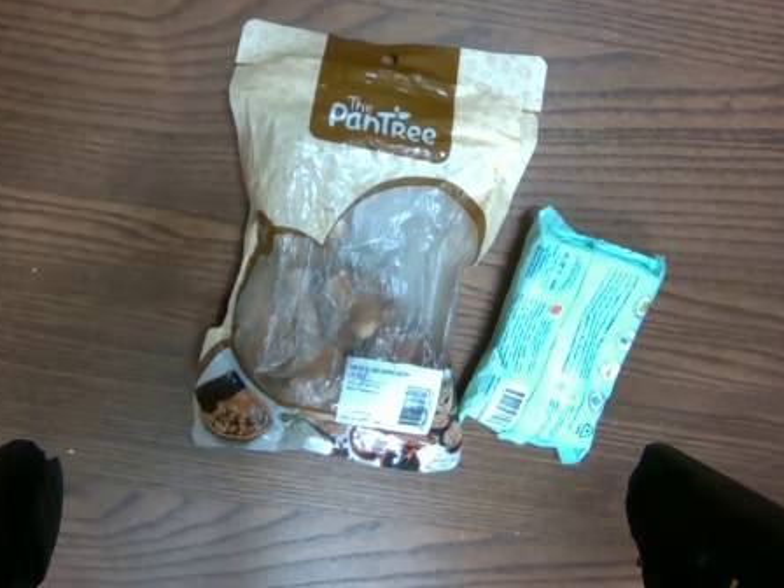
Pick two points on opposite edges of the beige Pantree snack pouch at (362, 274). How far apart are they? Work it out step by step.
Real size ≈ 21.6 cm
Edges: (339, 454), (392, 46)
Apparent size = sqrt((392 - 339)^2 + (454 - 46)^2) = 411 px
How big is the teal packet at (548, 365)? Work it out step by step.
Real size ≈ 11.7 cm
Edges: (516, 441), (602, 240)
Apparent size = sqrt((602 - 516)^2 + (441 - 240)^2) = 219 px
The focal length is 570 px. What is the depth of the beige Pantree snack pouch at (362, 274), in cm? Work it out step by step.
Distance = focal length * real size / apparent size = 570 * 21.6 / 411 = 30.0 cm
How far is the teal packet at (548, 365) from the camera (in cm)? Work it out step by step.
Distance = focal length * real size / apparent size = 570 * 11.7 / 219 = 30.5 cm
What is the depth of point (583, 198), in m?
0.316
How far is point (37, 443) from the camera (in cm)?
32.4
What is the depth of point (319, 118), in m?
0.278
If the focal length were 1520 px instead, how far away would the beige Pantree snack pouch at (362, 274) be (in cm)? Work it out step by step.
Distance = focal length * real size / apparent size = 1520 * 21.6 / 411 = 79.9 cm
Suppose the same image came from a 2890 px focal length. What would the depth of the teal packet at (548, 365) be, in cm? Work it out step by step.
Distance = focal length * real size / apparent size = 2890 * 11.7 / 219 = 154.4 cm
